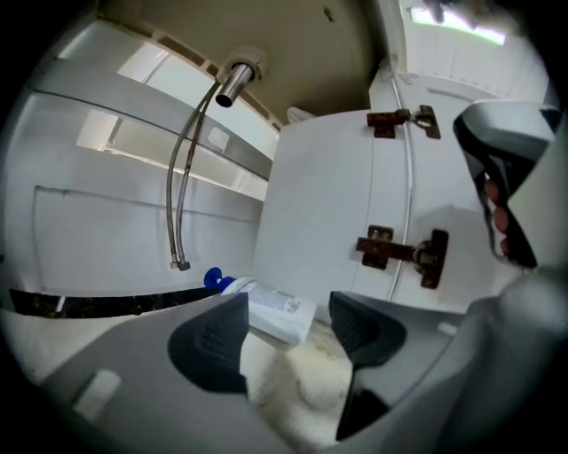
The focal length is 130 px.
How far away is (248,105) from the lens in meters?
0.330

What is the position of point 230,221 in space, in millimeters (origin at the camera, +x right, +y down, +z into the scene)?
(-186, -19, 428)

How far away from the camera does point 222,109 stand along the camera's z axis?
0.284 metres

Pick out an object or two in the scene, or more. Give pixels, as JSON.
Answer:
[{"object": "white bottle", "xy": [274, 309]}]

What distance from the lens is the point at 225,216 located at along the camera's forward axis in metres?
0.411

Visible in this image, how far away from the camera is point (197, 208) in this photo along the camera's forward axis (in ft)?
1.084

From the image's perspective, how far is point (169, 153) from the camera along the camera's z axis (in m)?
0.227

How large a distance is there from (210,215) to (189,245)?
0.345 ft

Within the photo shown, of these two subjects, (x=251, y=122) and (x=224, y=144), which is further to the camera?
(x=251, y=122)

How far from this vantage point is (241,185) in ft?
1.418

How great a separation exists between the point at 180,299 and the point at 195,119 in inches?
18.59

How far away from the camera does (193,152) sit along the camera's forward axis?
233 millimetres

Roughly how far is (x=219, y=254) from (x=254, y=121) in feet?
1.517

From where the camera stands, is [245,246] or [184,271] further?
[245,246]

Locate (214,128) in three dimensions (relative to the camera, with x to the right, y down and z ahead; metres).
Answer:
(-0.186, -0.258, 0.278)

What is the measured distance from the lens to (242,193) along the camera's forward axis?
0.443 metres

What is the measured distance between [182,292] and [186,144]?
390 mm

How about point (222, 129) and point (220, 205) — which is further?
point (220, 205)
